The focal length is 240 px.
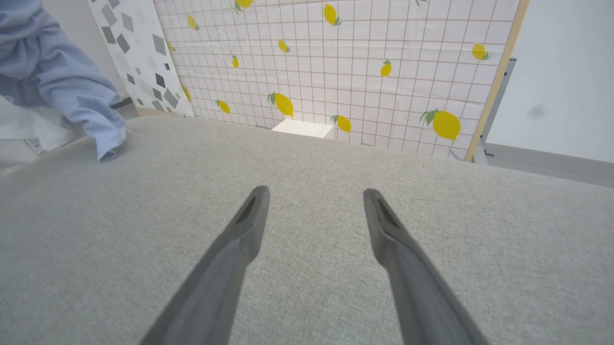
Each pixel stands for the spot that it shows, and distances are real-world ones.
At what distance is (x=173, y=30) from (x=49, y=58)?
2.771 ft

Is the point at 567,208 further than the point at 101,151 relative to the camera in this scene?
No

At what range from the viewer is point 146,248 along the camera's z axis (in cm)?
21.3

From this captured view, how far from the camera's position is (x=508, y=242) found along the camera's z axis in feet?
0.65

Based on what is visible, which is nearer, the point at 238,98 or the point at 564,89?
the point at 564,89

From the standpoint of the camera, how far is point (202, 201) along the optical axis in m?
0.26

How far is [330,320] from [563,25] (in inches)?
38.14

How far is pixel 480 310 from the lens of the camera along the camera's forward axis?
0.15 m

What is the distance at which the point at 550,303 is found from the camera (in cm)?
15.4

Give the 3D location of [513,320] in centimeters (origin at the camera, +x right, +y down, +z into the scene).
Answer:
(13.3, 9.7, 14.7)

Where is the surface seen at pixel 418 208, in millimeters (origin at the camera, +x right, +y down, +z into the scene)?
(109, 37, 234)

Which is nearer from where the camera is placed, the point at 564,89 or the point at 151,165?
the point at 151,165

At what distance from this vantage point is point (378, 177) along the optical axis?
28.1 cm

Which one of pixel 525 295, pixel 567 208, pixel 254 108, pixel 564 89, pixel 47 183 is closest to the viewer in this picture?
pixel 525 295

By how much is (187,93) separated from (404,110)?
1020 millimetres

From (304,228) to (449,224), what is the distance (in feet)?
0.44

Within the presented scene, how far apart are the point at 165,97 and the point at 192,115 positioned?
0.609 ft

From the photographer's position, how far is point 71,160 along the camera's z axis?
14.75 inches

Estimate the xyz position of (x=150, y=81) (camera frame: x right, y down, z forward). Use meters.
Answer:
(-0.844, -0.482, 1.247)

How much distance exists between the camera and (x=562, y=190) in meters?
0.25

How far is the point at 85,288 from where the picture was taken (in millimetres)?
186

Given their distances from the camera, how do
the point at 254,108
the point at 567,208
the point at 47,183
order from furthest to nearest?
the point at 254,108
the point at 47,183
the point at 567,208

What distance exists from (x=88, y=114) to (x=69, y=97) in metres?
0.03
